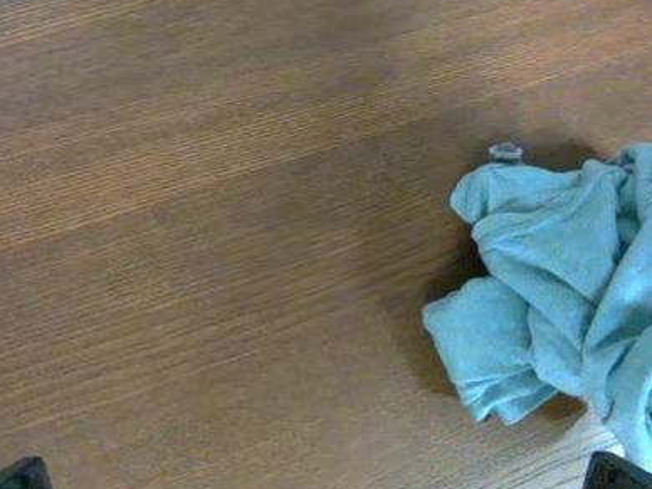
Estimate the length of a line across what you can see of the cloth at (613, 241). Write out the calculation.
Actual size: about 14.1 cm
Endpoints: (566, 392), (644, 145)
Size in the image = sqrt((644 - 566)^2 + (392 - 145)^2) = 259 px
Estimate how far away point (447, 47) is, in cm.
37.4
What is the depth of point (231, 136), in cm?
34.0
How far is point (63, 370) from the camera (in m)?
0.309
